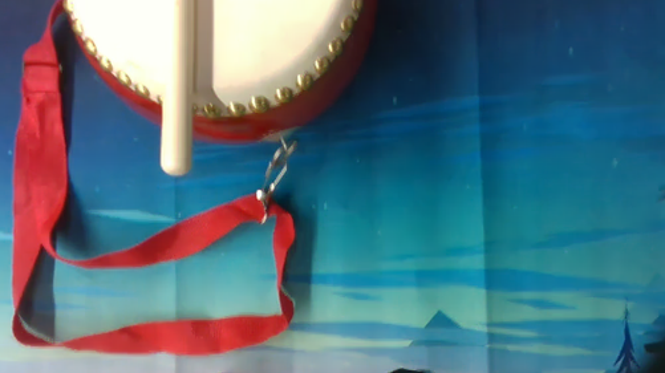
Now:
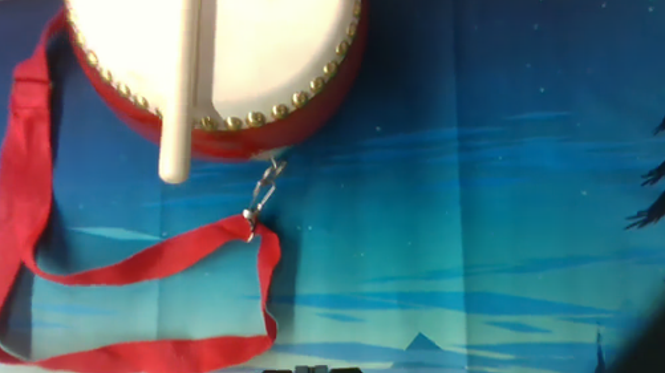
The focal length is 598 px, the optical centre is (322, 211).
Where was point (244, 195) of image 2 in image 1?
[259, 174]
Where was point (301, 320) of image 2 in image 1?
[318, 299]
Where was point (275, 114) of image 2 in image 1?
[279, 98]
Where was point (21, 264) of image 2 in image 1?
[41, 248]
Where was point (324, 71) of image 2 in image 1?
[329, 49]
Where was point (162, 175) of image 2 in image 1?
[164, 167]
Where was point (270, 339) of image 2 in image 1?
[286, 319]
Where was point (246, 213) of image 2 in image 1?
[259, 194]
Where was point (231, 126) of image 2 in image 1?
[234, 112]
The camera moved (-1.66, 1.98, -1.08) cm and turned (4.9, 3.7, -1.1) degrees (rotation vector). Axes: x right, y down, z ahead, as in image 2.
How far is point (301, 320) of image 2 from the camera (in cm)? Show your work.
Match in image 1: (318, 299)
Lens distortion: small
Without the rotation = (318, 299) rotated by (-4.9, -3.7, 1.1) degrees = (277, 352)
Shift in y = 352 − 320 = 32 px
Pixels from centre = 352 − 211 = 141 px
Depth = (focal length × move down − pixels from centre × move ahead) ÷ shift = (598 × 1.98 − 141 × (-1.08)) ÷ 32 = (1184.04 − (-152.28)) ÷ 32 = 1336.32 ÷ 32 = 41.8 cm
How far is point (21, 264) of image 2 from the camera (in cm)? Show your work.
Match in image 1: (41, 248)
Lens distortion: small
Without the rotation = (41, 248) rotated by (-4.9, -3.7, 1.1) degrees = (-12, 296)
Shift in x = -12 − 21 = -33 px
Pixels from centre = -12 − 322 = -334 px
Depth = (focal length × move right − pixels from centre × move ahead) ÷ shift = (598 × (-1.66) − (-334) × (-1.08)) ÷ (-33) = (-992.68 − 360.72) ÷ (-33) = -1353.4 ÷ (-33) = 41.0 cm
